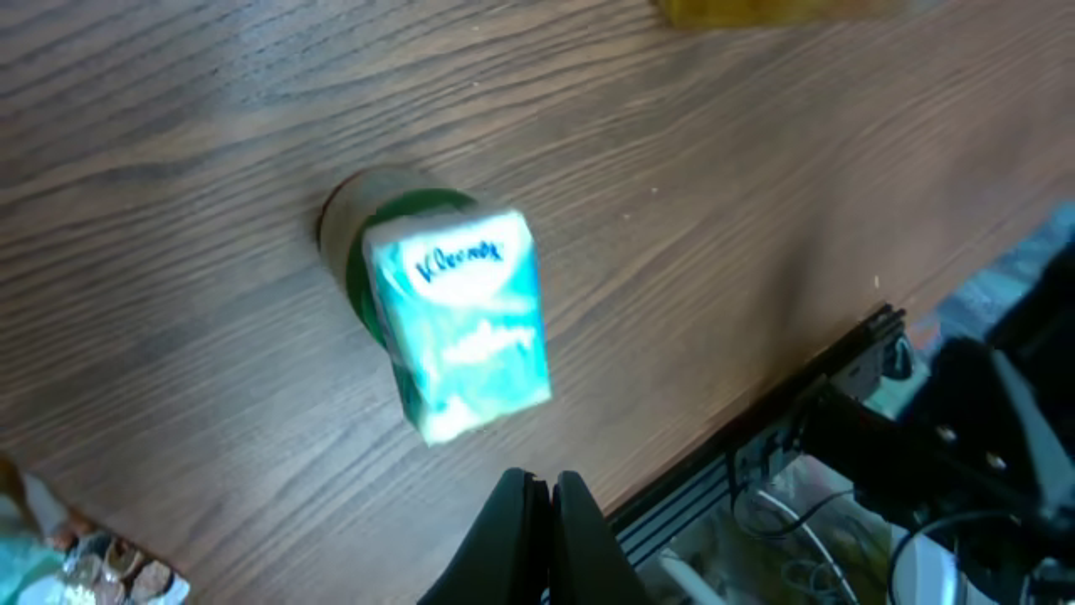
From the image, the width of the Kleenex tissue pack is estimated at 0.053 m.
